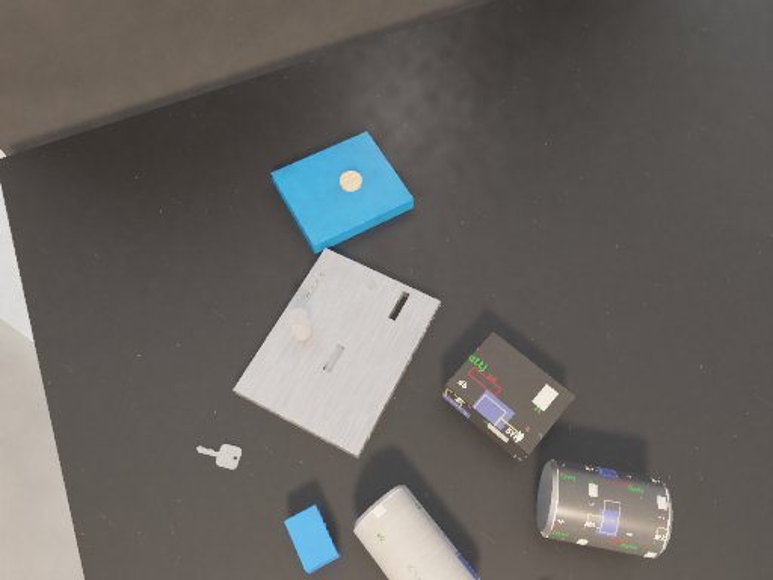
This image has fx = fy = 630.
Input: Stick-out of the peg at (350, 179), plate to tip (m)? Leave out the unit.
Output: 0.006
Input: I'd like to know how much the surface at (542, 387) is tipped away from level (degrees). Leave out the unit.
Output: 0
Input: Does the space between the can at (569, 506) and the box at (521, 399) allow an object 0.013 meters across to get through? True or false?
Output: True.
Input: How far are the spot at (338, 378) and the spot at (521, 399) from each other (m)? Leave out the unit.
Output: 0.198
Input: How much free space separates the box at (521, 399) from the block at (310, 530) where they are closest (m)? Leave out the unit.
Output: 0.177
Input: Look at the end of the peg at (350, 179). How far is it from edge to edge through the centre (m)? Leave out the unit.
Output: 0.027
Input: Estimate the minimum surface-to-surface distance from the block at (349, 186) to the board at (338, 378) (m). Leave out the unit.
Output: 0.006
